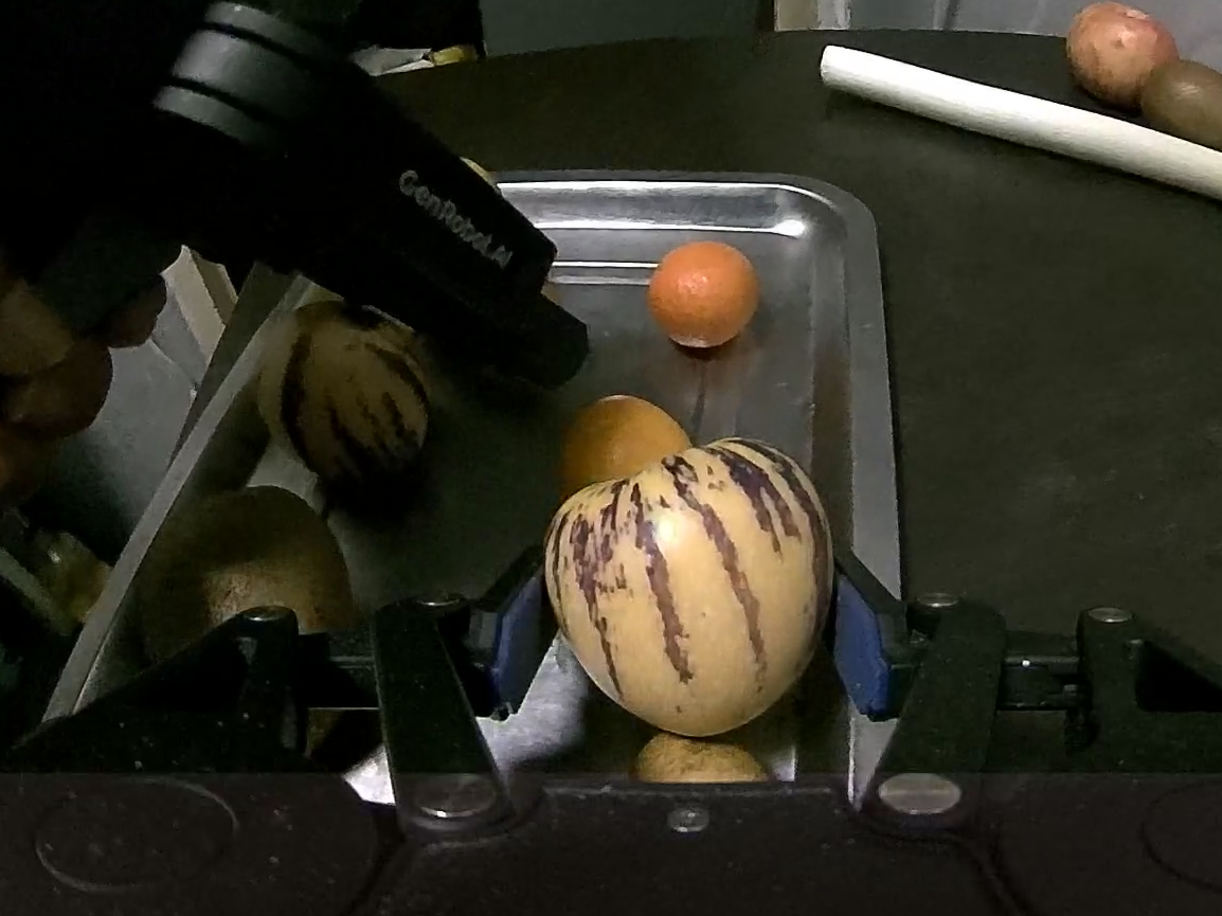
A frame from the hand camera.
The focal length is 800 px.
Toward the brown fruit at (x=247, y=579): must the tray at (x=861, y=304) shift left or right in the frame? -> left
Getting the orange at (x=704, y=293) to the brown fruit at (x=247, y=579) means moving it which way on screen, right or left? -> left
How far should the orange-brown fruit at (x=623, y=442) move left/right, up/down and forward/back, in the camera's frame, to reach where the brown fruit at (x=247, y=579) is? -> 0.078m to the left; 0.027m down; 0.040m back
The purple-striped pepino melon stays put; to reach it, must the tray at (x=861, y=304) move farther from the camera or closer to it? -> closer
width of the orange at (x=704, y=293) less than 0.02m? -> no
Compared with the orange at (x=704, y=293), is the brown fruit at (x=247, y=579) down or up in the picture? -> down
Given that the purple-striped pepino melon won't move, must the brown fruit at (x=247, y=579) go left or right to reach it? -> right
Is the purple-striped pepino melon skinnier than 0.033m? -> no
